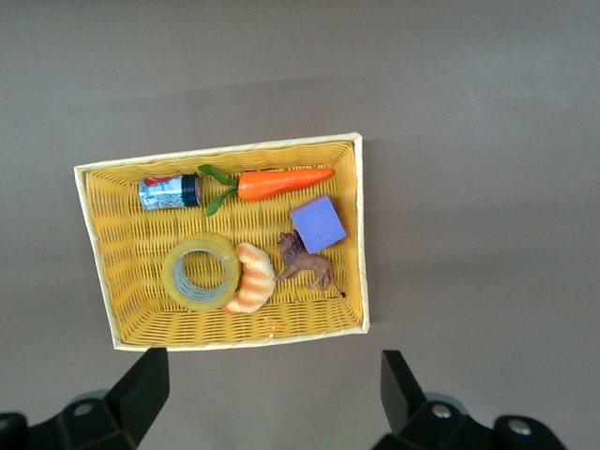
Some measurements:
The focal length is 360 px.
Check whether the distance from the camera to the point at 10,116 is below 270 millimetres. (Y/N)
N.
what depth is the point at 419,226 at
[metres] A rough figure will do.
Approx. 0.57 metres.
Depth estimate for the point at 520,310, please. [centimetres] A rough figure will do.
Approx. 60 centimetres.
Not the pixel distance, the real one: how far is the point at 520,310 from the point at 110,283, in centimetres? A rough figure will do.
Approx. 66 centimetres.
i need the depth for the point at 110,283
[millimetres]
Approx. 535 millimetres.
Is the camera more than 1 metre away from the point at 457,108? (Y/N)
N.
